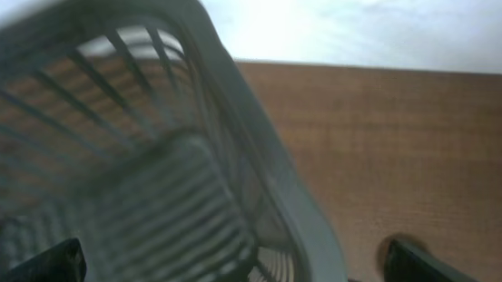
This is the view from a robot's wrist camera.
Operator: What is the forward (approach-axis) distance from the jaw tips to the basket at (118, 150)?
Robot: 33.7cm
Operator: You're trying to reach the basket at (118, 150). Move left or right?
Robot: left
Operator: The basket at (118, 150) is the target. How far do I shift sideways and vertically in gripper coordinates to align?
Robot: left 18.4cm; down 12.4cm
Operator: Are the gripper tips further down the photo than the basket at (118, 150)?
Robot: yes
